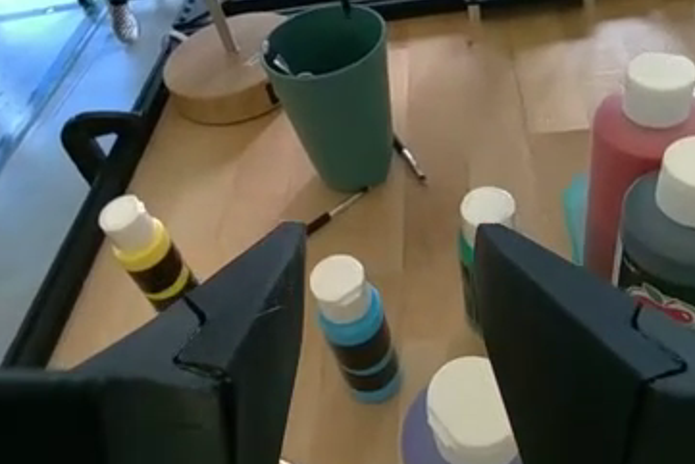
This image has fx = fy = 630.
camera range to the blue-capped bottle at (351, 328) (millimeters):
305
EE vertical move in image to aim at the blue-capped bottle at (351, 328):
down
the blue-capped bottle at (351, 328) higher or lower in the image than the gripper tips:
lower
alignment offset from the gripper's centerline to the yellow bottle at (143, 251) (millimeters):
left: 124 / down: 134
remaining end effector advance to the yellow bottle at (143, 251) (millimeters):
232
